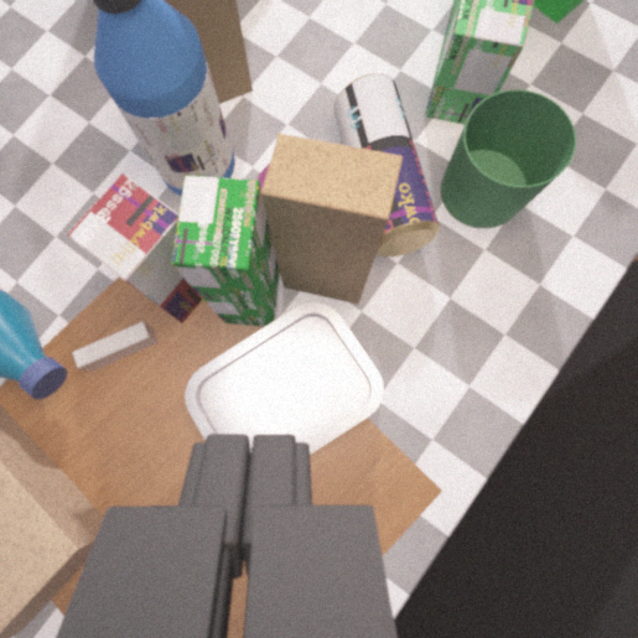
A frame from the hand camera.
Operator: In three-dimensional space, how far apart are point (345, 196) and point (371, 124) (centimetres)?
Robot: 15 centimetres
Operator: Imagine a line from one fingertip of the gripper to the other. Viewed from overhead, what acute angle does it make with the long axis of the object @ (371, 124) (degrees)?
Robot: 78 deg
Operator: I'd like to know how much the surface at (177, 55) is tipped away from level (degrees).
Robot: 58 deg
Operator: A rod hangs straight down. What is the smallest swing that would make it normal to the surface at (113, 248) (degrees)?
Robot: 0 deg
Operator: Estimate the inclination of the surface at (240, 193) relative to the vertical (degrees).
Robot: 90 deg
